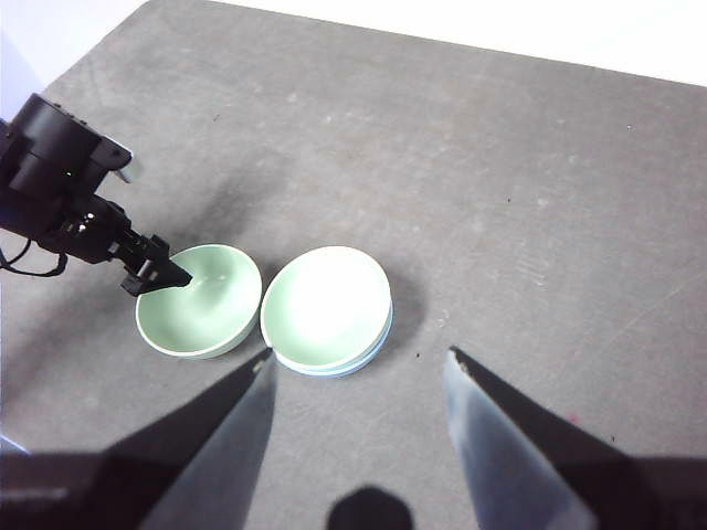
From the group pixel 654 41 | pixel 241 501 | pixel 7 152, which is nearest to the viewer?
pixel 241 501

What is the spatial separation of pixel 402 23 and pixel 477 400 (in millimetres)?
826

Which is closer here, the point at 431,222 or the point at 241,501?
the point at 241,501

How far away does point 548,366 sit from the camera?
50.3 centimetres

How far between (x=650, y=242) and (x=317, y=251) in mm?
375

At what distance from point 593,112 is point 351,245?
1.251 ft

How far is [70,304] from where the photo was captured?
1.983 ft

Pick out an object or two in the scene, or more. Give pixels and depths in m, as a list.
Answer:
- table (358, 371): 0.522 m

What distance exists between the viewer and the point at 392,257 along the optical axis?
0.595 meters

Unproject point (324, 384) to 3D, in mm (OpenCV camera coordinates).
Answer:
(-40, 127, 518)

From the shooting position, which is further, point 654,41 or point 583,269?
point 654,41

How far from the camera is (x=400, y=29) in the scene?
82.5 centimetres

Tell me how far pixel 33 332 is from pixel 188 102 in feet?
1.333

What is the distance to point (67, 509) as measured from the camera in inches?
2.06

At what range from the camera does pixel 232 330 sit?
54.8 centimetres

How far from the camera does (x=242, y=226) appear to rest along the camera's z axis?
646 millimetres

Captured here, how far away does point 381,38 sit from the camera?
82.7 centimetres

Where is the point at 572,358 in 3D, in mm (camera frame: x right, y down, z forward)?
(212, 96, 505)
